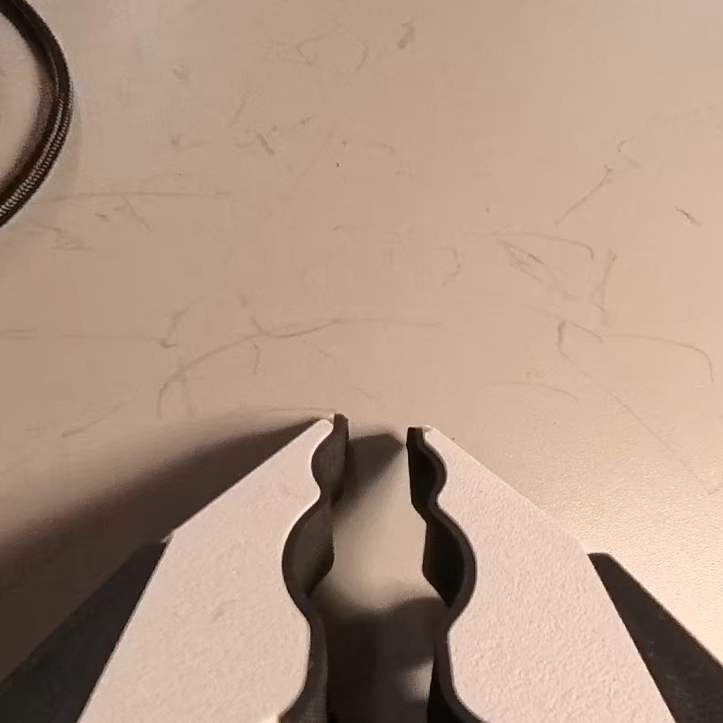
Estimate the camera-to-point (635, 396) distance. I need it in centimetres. 17.8 centimeters
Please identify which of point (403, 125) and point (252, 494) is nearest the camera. Point (252, 494)
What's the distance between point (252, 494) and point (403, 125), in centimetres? 13.4 centimeters
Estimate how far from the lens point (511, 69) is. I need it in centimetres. 22.1 centimeters
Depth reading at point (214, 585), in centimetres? 8.5 centimeters
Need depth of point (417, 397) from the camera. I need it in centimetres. 16.4 centimeters
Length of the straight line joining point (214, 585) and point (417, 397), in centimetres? 8.9 centimeters
